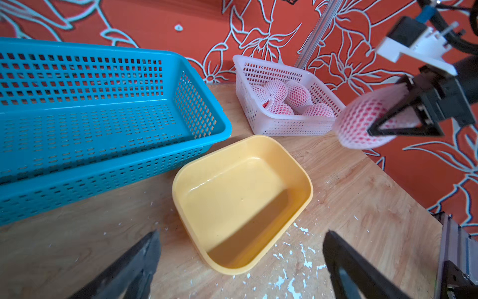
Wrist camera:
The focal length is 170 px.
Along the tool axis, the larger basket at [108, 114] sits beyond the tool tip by 27.1 cm.
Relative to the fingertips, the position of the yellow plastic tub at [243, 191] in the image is higher.
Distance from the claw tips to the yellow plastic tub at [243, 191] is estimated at 24.6 cm.
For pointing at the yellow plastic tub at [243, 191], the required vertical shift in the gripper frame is down.
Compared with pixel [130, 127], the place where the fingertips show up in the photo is lower.
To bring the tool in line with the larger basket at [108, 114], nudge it left.
